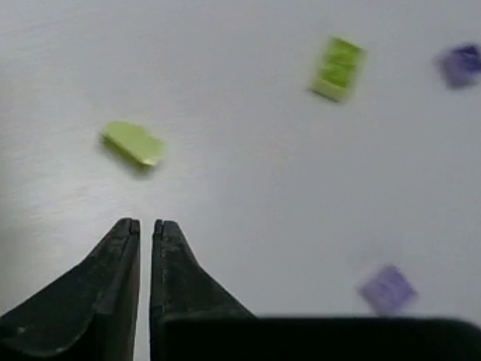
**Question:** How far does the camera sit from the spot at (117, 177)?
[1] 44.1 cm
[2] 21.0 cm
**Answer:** 1

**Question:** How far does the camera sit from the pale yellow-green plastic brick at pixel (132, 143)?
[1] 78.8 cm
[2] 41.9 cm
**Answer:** 2

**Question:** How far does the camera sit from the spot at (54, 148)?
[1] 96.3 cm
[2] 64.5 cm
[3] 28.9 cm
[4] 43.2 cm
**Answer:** 4

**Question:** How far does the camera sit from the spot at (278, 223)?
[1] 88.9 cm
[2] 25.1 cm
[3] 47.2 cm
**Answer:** 3

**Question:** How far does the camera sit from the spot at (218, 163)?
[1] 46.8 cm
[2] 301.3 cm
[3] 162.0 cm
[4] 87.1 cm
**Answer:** 1

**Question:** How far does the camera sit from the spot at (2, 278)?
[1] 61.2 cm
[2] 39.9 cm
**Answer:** 2

